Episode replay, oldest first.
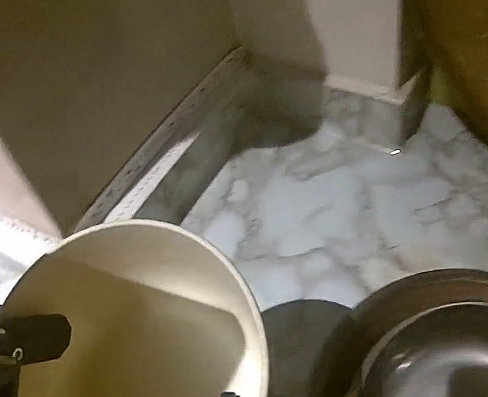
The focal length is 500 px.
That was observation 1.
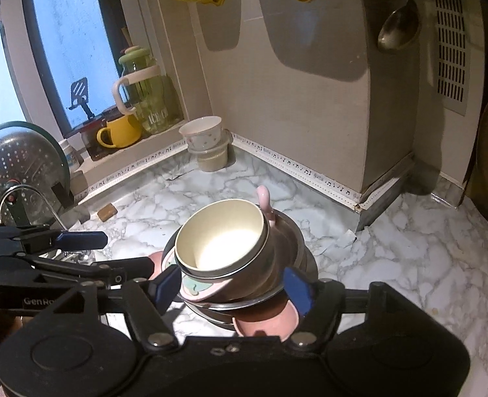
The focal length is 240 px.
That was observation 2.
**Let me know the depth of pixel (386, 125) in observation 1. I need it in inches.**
16.6

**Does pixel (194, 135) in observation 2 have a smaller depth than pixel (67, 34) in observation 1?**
nope

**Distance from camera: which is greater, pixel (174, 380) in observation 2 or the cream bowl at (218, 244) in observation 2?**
cream bowl at (218, 244) in observation 2

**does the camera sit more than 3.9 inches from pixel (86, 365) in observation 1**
yep

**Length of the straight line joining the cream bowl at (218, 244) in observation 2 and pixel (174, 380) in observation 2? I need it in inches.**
10.2

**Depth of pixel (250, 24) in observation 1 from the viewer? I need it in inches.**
16.9

